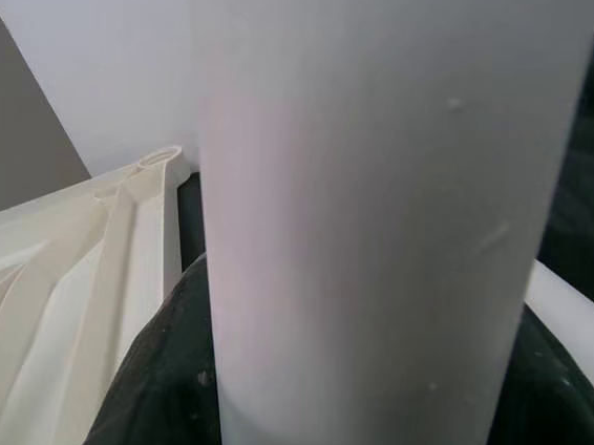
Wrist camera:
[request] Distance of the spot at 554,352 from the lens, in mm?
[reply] 66
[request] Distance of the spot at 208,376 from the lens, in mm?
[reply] 61
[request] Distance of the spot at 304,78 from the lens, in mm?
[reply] 49
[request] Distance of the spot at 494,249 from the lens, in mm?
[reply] 58
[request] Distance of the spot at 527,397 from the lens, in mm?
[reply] 63
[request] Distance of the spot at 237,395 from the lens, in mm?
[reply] 61
